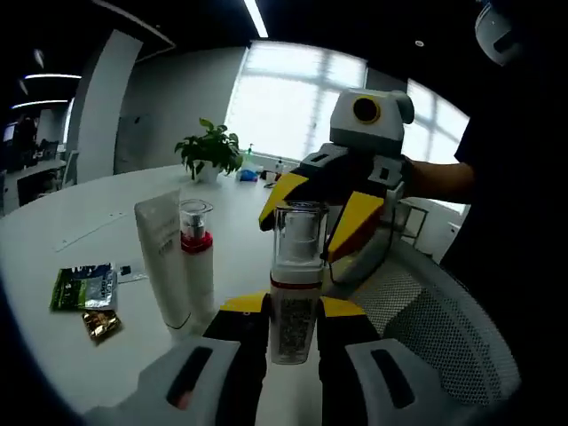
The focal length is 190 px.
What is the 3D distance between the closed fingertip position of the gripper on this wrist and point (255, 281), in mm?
231

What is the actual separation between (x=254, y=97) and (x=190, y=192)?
208.4 centimetres

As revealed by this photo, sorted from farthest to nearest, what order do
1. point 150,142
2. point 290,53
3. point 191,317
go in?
point 150,142
point 290,53
point 191,317

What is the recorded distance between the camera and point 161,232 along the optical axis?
13.3 cm

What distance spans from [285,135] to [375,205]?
2468mm

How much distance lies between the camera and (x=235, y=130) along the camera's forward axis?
2.359 m

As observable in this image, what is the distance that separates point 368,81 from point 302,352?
292.2 centimetres

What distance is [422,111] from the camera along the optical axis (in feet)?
6.535

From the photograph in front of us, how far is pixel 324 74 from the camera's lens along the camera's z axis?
205.5 cm

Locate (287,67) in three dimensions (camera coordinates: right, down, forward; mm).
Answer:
(4, -2023, 2058)

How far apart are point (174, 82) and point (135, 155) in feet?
4.713

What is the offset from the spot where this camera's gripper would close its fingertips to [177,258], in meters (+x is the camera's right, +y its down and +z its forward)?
(-0.107, -0.004, 0.036)

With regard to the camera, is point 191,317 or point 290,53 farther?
point 290,53

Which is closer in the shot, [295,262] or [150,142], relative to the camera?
[295,262]

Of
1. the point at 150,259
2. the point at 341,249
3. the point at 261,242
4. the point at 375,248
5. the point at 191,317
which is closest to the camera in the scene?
the point at 341,249

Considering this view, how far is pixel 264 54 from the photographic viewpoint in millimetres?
2002

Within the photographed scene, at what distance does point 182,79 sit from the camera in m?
2.066

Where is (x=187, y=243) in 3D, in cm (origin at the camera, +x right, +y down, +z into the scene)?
(-10.7, 3.3, 17.8)

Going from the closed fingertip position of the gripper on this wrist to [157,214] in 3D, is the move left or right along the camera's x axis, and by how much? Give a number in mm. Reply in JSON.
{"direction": "left", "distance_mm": 103}

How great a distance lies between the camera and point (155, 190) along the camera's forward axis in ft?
2.216

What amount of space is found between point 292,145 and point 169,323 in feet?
8.050

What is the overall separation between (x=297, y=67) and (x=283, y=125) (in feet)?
3.078

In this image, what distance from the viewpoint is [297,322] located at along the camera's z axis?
9.5 centimetres

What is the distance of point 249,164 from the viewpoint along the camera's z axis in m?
1.326

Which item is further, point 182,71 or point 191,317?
point 182,71

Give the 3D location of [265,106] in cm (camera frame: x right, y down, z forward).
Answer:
(-29.7, -144.3, 224.6)

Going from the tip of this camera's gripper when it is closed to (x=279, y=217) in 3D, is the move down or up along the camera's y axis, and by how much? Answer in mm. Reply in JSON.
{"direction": "up", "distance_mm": 48}
